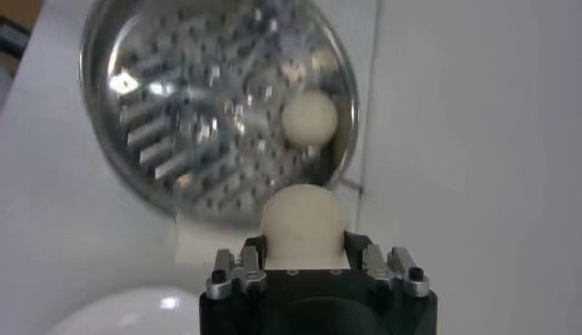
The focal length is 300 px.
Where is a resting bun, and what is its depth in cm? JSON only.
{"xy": [309, 116], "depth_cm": 39.0}
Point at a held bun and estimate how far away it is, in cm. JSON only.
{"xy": [302, 213], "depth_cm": 22.9}
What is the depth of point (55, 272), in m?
0.392
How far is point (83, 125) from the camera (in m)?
0.432
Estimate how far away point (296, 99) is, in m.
0.404
